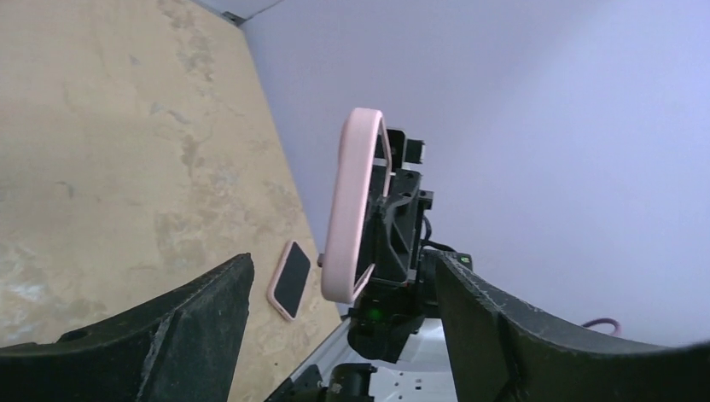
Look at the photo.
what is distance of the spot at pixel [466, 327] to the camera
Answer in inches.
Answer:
about 4.1 in
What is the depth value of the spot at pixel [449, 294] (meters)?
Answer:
about 0.125 m
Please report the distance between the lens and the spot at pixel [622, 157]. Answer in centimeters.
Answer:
about 64.4 cm
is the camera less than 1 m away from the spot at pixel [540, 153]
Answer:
yep
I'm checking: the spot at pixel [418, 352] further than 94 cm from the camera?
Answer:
nope
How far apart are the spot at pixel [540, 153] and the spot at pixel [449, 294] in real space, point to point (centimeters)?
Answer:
about 66.0 cm
